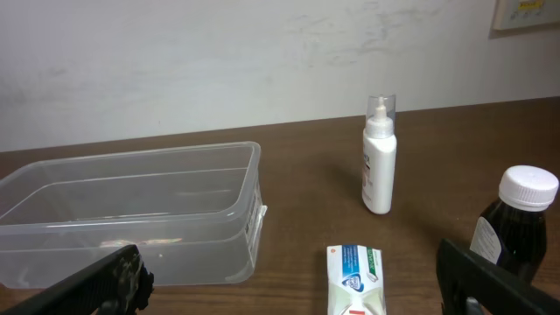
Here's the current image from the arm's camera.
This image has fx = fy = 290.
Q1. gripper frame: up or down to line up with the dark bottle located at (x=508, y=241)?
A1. down

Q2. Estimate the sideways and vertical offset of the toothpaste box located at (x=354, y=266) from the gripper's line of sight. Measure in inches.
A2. right: 2.6; down: 4.7

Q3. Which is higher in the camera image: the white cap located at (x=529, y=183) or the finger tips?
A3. the white cap located at (x=529, y=183)

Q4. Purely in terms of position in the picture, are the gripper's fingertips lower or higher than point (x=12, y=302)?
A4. higher

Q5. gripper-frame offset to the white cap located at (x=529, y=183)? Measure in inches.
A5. right: 6.8; down: 1.0; forward: 3.8

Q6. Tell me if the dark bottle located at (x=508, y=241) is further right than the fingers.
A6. yes

